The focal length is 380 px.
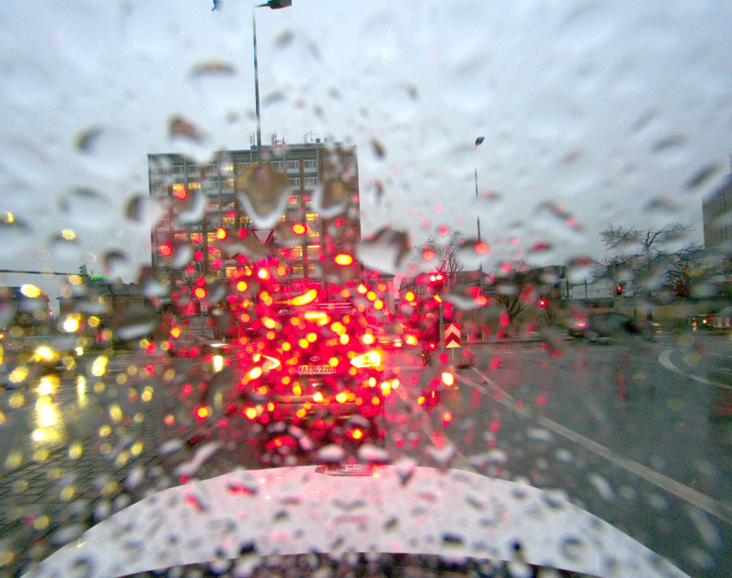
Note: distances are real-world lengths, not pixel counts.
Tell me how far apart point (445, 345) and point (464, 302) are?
150cm

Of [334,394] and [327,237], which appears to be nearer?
[334,394]

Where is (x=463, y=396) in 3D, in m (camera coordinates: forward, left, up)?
(12.21, -3.07, -3.38)

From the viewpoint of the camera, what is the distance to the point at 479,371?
12215 millimetres

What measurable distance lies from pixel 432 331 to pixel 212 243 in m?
7.68

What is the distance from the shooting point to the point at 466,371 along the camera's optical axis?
12.3 meters

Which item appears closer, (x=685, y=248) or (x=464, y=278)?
(x=464, y=278)

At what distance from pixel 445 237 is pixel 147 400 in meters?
12.0

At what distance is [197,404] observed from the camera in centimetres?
634

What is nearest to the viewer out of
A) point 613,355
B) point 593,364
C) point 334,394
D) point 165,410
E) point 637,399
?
point 334,394

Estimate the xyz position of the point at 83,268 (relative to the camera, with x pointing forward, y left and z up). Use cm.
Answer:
(2478, 1909, 139)

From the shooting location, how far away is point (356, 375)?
15.6 ft

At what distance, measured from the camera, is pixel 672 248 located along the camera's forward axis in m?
46.6

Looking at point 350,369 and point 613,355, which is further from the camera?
point 613,355

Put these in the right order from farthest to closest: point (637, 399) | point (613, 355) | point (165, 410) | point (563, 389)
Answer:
1. point (613, 355)
2. point (563, 389)
3. point (637, 399)
4. point (165, 410)

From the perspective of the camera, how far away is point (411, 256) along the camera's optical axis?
52.6ft

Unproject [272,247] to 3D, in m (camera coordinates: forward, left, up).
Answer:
(12.71, 3.16, 1.35)

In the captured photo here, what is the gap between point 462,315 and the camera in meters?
12.6

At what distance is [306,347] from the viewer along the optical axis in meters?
4.79

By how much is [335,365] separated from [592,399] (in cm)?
530

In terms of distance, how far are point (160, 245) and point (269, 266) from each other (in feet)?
247

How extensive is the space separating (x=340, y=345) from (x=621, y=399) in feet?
18.0

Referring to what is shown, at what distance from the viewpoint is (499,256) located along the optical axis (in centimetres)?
1237
